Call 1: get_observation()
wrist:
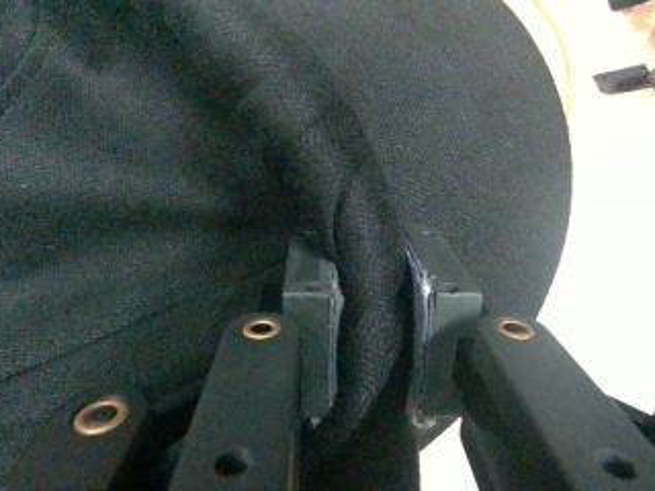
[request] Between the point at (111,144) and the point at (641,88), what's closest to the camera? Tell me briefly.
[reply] Pretty sure it's the point at (111,144).
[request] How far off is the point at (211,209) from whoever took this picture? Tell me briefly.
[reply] Approximately 146 millimetres.
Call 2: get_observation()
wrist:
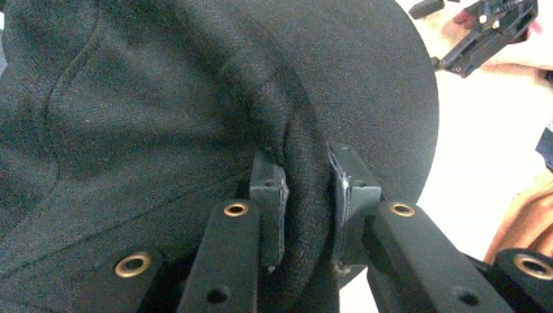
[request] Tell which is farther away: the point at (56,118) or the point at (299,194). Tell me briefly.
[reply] It's the point at (56,118).
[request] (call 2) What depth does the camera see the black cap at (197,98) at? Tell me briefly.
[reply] It's about 146 millimetres away.
